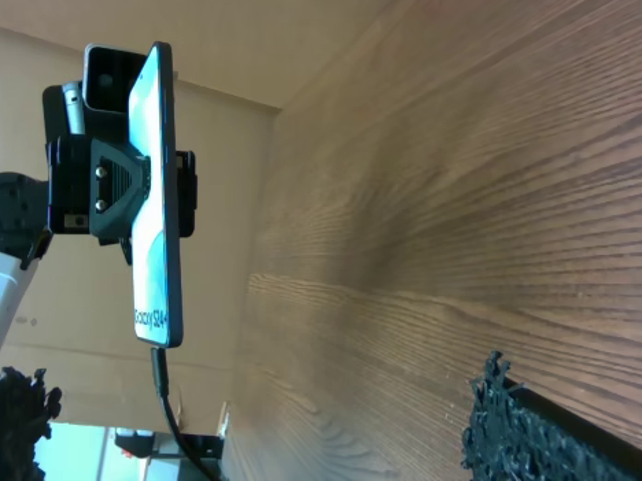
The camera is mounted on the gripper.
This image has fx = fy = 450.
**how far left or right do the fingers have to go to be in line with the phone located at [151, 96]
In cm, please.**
Left 5.9 centimeters

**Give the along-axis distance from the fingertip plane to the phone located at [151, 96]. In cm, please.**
16.9 centimeters

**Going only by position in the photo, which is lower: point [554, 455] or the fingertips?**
Point [554, 455]

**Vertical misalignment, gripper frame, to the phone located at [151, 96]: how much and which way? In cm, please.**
Up 3.9 centimeters

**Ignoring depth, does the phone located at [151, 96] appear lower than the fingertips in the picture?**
No

